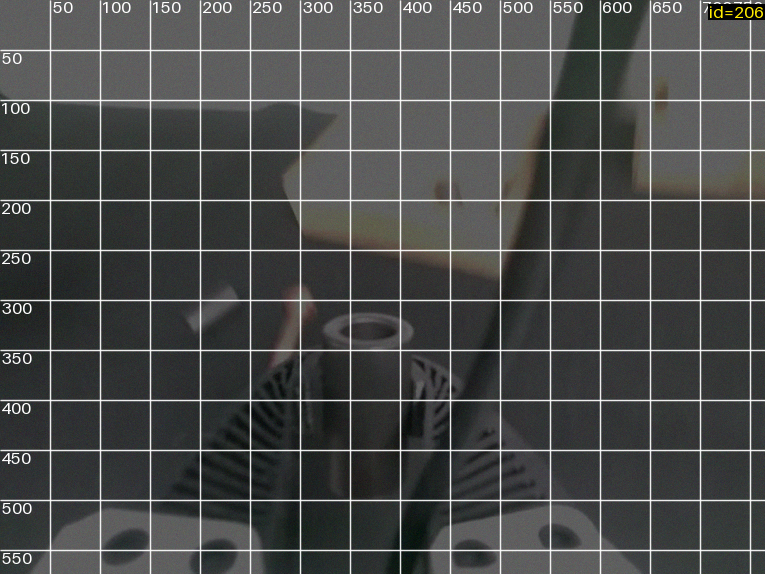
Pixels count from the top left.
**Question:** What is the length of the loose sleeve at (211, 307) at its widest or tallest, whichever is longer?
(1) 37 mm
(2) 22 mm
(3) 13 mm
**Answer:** (1)

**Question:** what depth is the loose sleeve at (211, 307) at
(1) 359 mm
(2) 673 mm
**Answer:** (1)

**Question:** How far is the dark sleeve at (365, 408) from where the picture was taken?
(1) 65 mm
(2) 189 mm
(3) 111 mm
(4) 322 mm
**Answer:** (3)

